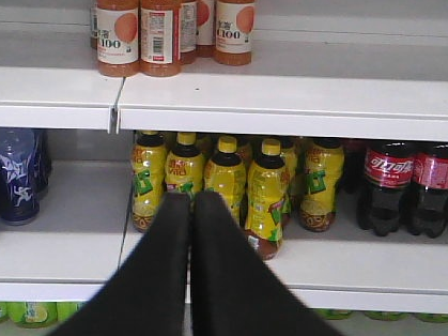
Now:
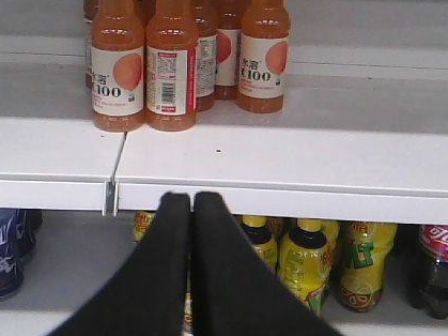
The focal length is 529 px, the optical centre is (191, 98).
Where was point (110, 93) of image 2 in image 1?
[112, 45]
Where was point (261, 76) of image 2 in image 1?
[233, 35]
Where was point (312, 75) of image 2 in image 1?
[279, 40]
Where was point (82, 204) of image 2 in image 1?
[92, 125]
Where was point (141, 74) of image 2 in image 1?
[136, 30]
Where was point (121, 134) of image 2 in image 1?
[120, 78]
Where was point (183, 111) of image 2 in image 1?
[170, 61]
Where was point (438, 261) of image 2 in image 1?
[379, 187]
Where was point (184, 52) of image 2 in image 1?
[170, 12]
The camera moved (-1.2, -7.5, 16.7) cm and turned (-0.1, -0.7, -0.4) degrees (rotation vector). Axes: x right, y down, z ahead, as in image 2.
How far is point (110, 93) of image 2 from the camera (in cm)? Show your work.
Same point in image 1: (112, 45)
Lens distortion: small
Without the rotation = (112, 45) rotated by (0.1, 0.7, 0.4) degrees = (119, 44)
Parallax in y = 44 − 93 = -49 px
Pixels from centre = 44 − 98 = -54 px
Depth = (focal length × move down − pixels from centre × move ahead) ÷ parallax = (529 × (-7.5) − (-54) × 16.7) ÷ (-49) = (-3967.5 − (-901.8)) ÷ (-49) = -3065.7 ÷ (-49) = 62.6 cm
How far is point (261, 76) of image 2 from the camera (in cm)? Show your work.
Same point in image 1: (233, 35)
Lens distortion: small
Without the rotation = (233, 35) rotated by (0.1, 0.7, 0.4) degrees = (240, 34)
Parallax in y = 34 − 76 = -42 px
Pixels from centre = 34 − 98 = -64 px
Depth = (focal length × move down − pixels from centre × move ahead) ÷ parallax = (529 × (-7.5) − (-64) × 16.7) ÷ (-42) = (-3967.5 − (-1068.8)) ÷ (-42) = -2898.7 ÷ (-42) = 69.0 cm
